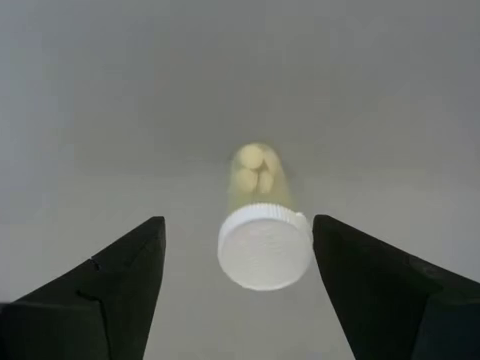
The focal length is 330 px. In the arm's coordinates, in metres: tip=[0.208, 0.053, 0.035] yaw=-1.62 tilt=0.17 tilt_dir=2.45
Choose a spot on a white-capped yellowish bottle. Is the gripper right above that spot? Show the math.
White-capped yellowish bottle: at (265, 231)
Where the gripper would land: (247, 232)
Offset right in the image ≈ 0.004 m
Offset up in the image ≈ 0.014 m
Image right, in the arm's axes = (cos(yaw), sin(yaw)) = (cos(-1.62), sin(-1.62)) = (-0.049, -0.999)
Image up, in the arm's axes = (-sin(yaw), cos(yaw)) = (0.999, -0.049)
Move = offset right · image right + offset up · image up = 0.004 · (-0.049, -0.999) + 0.014 · (0.999, -0.049) = (0.014, -0.005) m
New position = tip + move = (0.208, 0.053) + (0.014, -0.005) = (0.222, 0.048) m
Length of the move = √(0.014² + (-0.005)²) = 0.015 m
Lined up (within 0.02 m)? 0.015 < 0.02, so yes
